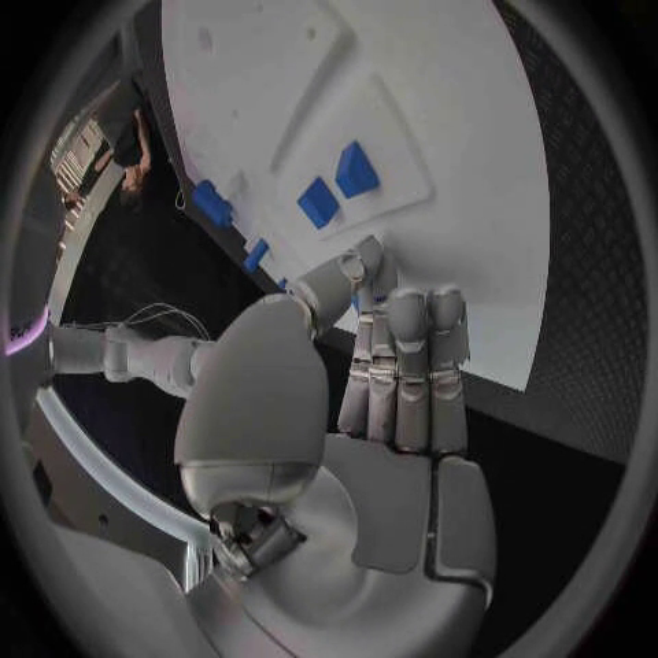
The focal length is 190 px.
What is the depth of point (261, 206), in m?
0.188
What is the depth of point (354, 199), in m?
0.101
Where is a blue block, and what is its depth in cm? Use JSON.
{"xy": [355, 174], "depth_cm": 7.3}
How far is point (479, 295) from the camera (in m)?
0.099
